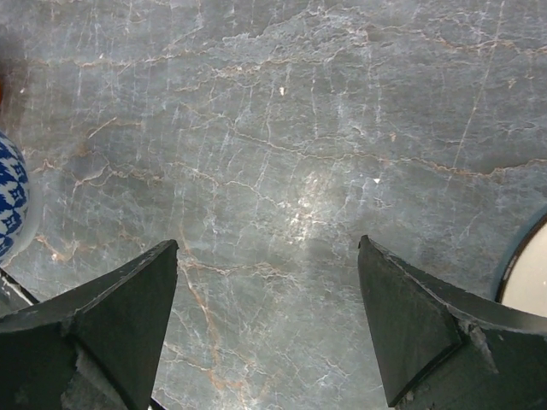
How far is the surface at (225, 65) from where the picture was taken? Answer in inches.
Close to 9.6 in.
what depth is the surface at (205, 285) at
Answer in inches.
Estimated at 9.4 in.
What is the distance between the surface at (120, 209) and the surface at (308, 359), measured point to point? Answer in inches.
Straight line: 6.8 in.
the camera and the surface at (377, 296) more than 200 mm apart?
No.
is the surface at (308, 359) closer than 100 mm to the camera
No.
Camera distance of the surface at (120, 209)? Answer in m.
Around 0.276 m.
